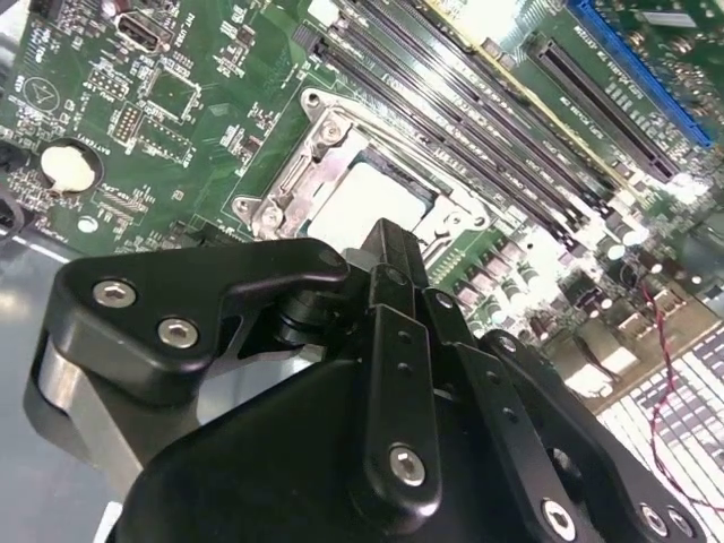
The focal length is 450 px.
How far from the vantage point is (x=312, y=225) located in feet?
0.659

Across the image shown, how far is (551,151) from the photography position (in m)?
0.196

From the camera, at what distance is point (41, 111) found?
174 millimetres

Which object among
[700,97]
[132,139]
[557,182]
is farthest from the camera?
[557,182]

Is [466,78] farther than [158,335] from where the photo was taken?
Yes

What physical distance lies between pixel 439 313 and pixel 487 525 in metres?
0.057

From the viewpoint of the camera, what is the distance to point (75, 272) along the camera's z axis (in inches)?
2.81

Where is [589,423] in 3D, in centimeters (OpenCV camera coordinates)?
(5.0, 3.4, 9.7)

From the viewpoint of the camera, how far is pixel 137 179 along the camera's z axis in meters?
0.191

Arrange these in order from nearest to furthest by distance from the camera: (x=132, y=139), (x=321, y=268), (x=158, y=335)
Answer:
(x=158, y=335)
(x=321, y=268)
(x=132, y=139)

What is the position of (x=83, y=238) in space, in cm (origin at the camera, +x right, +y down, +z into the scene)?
(-12.8, -1.4, 20.4)

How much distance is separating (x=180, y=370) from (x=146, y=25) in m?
0.139

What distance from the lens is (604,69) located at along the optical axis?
0.592ft

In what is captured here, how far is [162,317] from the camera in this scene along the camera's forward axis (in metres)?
0.072

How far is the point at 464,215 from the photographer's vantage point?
20.8cm

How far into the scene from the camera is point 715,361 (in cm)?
20.8

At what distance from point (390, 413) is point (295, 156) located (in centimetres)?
14.0

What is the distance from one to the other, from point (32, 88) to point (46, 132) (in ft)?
0.055

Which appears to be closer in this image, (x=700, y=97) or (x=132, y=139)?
(x=700, y=97)

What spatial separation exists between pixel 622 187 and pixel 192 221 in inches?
7.42

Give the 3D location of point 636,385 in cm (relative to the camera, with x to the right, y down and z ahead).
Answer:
(14.5, 6.1, 23.3)

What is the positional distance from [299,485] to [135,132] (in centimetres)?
16.9

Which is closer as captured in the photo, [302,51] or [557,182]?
[302,51]
